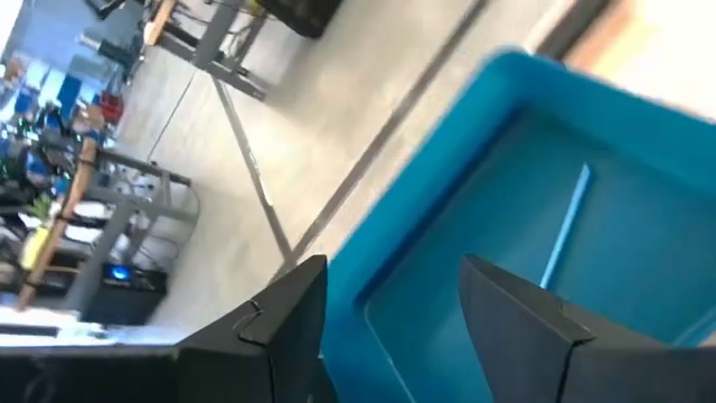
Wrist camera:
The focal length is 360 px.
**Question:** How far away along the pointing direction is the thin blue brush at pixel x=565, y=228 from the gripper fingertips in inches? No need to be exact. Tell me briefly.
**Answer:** Close to 5 inches.

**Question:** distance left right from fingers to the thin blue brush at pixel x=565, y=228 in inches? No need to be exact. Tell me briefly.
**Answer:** Close to 5 inches right.

